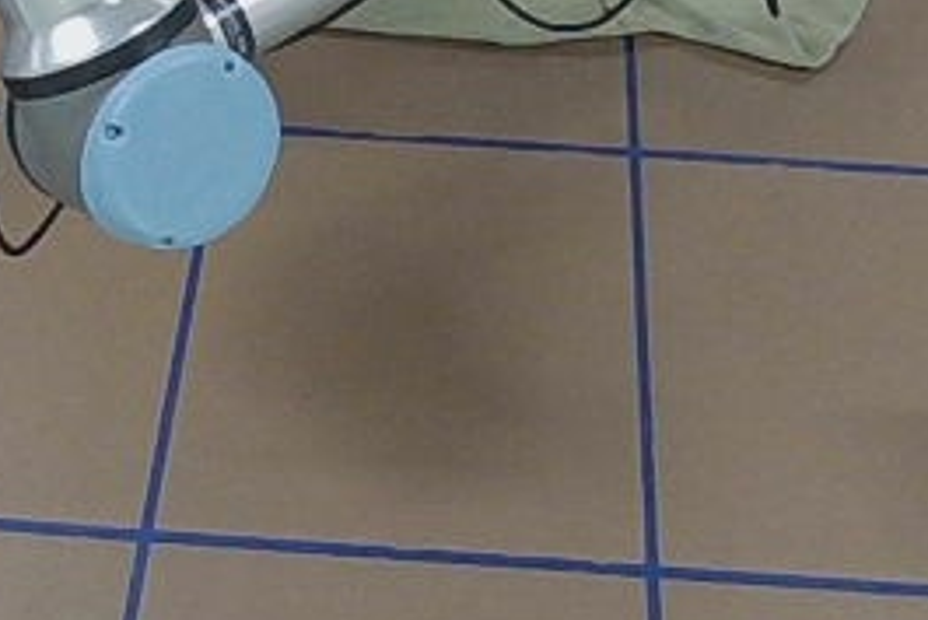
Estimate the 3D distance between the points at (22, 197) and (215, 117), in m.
0.558
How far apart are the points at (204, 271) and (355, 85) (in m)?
0.250
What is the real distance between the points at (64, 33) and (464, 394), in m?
0.538
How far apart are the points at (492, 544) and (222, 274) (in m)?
0.336
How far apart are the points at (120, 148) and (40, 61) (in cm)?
6.4
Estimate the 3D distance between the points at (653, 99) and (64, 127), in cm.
72.2
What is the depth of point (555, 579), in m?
1.001
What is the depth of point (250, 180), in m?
0.732
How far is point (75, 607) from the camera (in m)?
0.987
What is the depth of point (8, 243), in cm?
117.0
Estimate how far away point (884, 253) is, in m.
1.172
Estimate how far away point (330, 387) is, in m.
1.091
